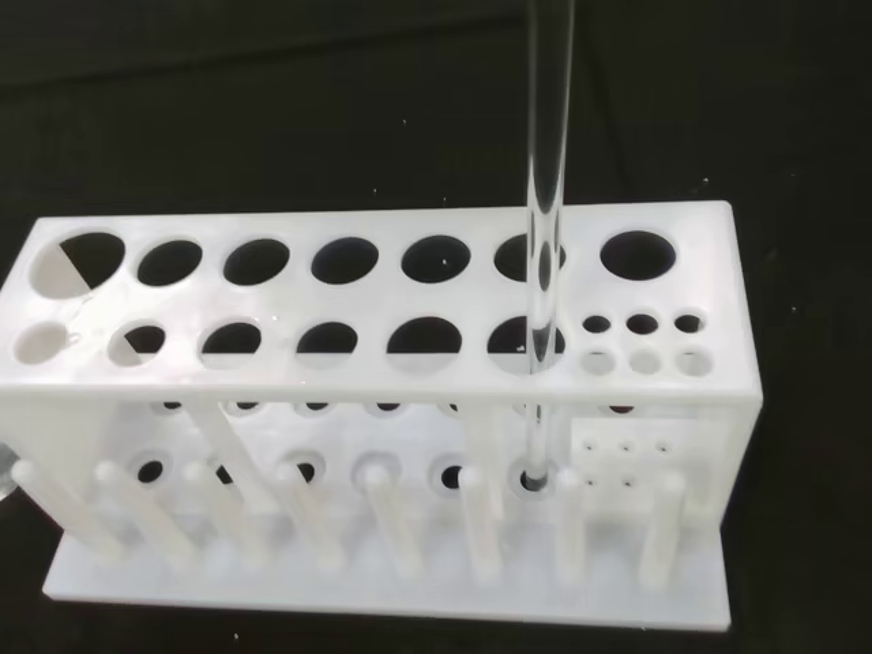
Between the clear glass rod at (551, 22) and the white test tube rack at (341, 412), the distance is 26.7 centimeters.
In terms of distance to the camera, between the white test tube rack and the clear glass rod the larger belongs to the clear glass rod.
